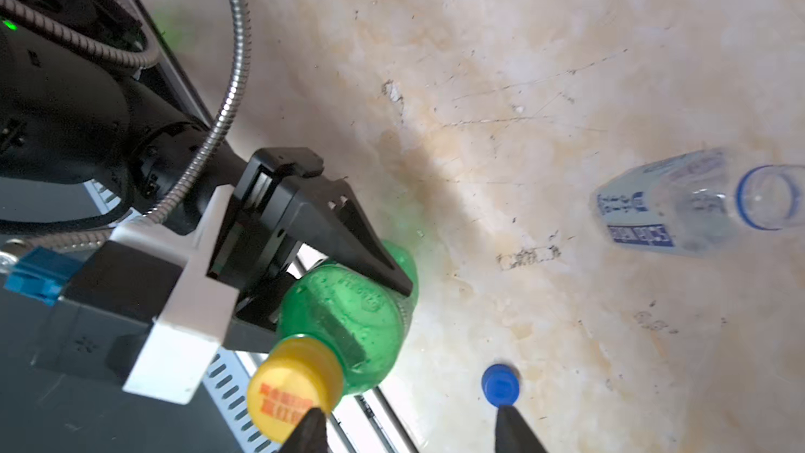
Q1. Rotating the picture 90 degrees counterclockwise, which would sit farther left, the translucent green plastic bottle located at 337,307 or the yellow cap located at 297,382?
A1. the translucent green plastic bottle

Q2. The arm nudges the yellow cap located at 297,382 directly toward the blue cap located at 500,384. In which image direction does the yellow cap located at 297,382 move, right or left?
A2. right

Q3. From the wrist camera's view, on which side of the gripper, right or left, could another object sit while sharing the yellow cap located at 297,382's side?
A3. left

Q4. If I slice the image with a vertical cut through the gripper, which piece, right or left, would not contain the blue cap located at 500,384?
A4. left

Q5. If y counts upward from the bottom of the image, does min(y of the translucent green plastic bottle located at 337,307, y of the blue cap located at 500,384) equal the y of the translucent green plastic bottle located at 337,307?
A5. no

